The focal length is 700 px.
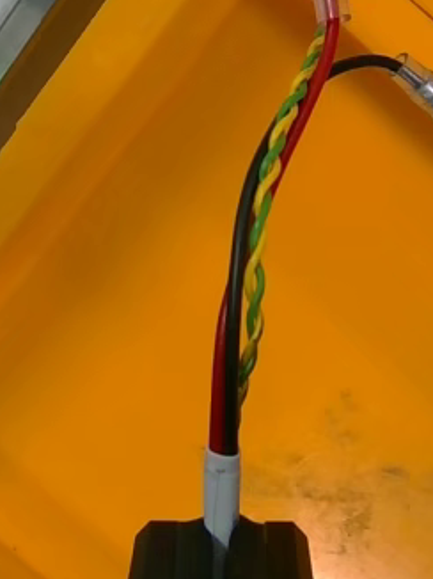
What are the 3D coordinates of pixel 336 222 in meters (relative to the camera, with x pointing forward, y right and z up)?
(0.252, 0.043, 0.024)

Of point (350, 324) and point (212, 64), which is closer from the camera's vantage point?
point (212, 64)

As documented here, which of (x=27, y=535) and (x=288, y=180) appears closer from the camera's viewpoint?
(x=288, y=180)

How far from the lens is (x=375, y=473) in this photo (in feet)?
0.944

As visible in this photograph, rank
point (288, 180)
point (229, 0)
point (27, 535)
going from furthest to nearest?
point (27, 535) > point (288, 180) > point (229, 0)

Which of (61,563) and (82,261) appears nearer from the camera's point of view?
(82,261)

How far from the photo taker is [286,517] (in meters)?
0.302

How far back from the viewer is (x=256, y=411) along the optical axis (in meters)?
0.286

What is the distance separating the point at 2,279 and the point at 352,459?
15.5 cm

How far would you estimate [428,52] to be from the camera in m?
0.165

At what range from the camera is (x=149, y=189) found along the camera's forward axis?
259 millimetres

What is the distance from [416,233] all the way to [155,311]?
103 mm

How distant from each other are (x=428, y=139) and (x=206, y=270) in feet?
0.308

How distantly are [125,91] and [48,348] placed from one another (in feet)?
0.455

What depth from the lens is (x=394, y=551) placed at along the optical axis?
0.985 feet

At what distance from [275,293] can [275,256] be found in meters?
0.015

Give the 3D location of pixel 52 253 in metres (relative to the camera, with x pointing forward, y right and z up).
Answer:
(0.275, -0.064, 0.015)

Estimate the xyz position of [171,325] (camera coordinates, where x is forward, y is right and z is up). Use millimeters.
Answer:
(278, -18, -13)

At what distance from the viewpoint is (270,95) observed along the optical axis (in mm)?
239

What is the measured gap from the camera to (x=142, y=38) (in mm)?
175

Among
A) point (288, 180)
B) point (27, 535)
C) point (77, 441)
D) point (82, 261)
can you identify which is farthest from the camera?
point (27, 535)

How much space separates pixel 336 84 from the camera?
233 millimetres

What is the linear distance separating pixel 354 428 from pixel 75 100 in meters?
0.170
